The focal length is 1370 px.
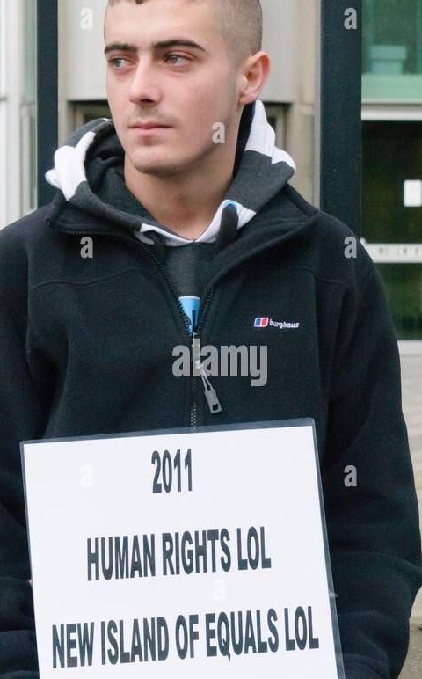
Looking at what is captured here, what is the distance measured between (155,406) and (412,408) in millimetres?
8291

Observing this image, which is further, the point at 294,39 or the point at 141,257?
the point at 294,39

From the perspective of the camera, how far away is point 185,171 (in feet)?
6.83

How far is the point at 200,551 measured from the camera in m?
1.95

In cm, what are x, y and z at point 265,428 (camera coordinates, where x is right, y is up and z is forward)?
(8, -13, 197)

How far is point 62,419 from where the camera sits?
2035 millimetres

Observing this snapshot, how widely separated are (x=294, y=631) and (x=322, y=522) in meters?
0.16

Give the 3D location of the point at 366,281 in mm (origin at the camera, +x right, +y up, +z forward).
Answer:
(248, 93, 2197)

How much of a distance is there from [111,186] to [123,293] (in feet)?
0.67

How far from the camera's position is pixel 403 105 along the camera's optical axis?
1474cm

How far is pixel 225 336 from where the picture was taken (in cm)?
203

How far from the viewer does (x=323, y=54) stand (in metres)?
2.64

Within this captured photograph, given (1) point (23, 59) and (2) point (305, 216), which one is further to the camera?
(1) point (23, 59)

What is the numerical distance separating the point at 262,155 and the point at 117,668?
84cm

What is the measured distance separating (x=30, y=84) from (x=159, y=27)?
43.1ft

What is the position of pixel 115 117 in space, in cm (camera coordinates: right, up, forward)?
(-14, 33, 207)

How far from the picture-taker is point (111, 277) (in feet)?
6.74

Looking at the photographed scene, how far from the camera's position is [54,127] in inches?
104

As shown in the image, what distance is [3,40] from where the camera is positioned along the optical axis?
1440 centimetres

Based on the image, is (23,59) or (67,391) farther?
(23,59)

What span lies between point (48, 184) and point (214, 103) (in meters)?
0.62
